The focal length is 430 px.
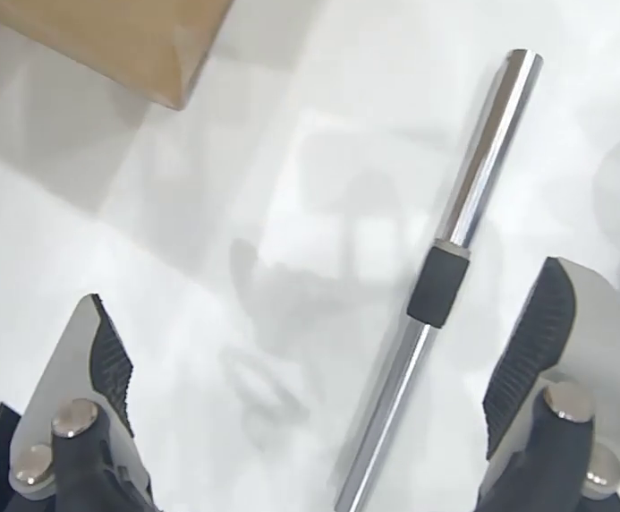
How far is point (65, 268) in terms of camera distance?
25.6 centimetres

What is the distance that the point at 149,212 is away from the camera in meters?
0.24

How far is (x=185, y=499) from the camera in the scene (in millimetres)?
240

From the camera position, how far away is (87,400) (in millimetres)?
86

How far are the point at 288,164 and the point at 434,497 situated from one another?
0.18 meters

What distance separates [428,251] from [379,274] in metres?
0.03

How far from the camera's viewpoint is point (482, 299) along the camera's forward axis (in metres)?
0.20

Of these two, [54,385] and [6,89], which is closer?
[54,385]

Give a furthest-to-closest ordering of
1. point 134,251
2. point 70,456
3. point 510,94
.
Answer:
point 134,251 → point 510,94 → point 70,456

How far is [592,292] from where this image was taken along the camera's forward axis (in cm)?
8.7

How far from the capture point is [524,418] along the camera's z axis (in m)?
0.07

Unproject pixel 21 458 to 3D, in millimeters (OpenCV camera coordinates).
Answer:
(-54, 39, 83)

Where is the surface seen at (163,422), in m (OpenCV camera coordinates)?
(-0.081, 0.094, 0.243)

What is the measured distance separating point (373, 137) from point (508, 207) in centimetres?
7.3

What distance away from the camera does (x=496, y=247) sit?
0.649 ft

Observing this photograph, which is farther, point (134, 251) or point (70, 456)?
point (134, 251)

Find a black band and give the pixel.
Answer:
(451,277)

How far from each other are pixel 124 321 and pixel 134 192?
0.07 m
